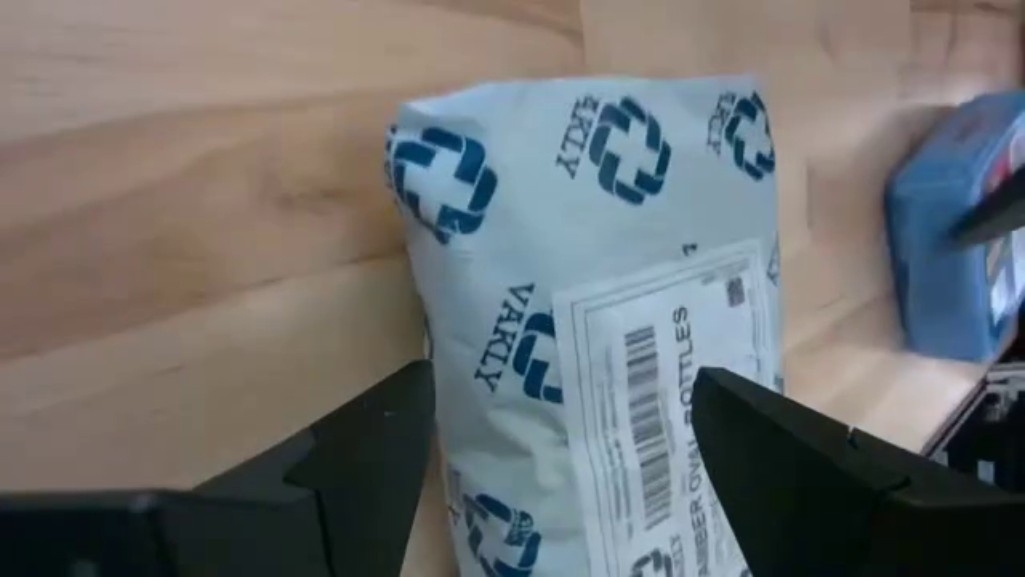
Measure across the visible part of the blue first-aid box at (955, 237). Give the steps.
True span: about 17.4 cm
Edge pixels: (955, 111), (955, 358)
Span in pixels = 358 - 111 = 247 px
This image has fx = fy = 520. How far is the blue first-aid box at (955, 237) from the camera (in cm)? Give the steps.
Distance from the camera = focal length * true span / span in pixels = 520 * 17.4 / 247 = 36.6 cm
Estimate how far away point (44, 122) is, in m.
0.106
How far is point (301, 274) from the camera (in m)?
0.140
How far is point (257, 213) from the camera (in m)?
0.131
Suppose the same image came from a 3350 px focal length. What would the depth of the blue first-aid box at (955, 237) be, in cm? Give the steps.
Distance from the camera = focal length * true span / span in pixels = 3350 * 17.4 / 247 = 236.0 cm
